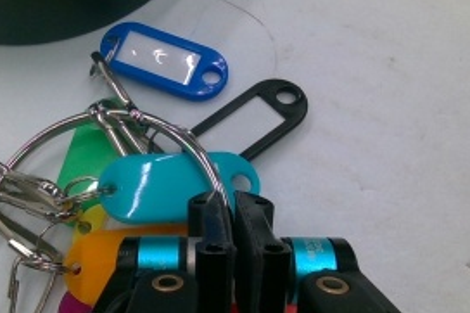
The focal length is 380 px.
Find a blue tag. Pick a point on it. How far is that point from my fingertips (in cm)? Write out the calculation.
Where the fingertips would meet: pixel (222, 230), depth ≈ 11.4 cm
Blue tag: pixel (152, 56), depth ≈ 13.8 cm
Forward = object depth - fingertip depth = 13.8 - 11.4 = 2.4 cm
Right of the fingertips ≈ -2.3 cm
Down from the fingertips ≈ -6.2 cm
Distance = sqrt(forward^2 + right^2 + down^2) = sqrt(2.4^2 + (-2.3)^2 + (-6.2)^2) = 7.0 cm
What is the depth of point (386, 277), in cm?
11.5
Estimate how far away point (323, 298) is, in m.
0.07
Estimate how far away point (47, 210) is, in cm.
11.9
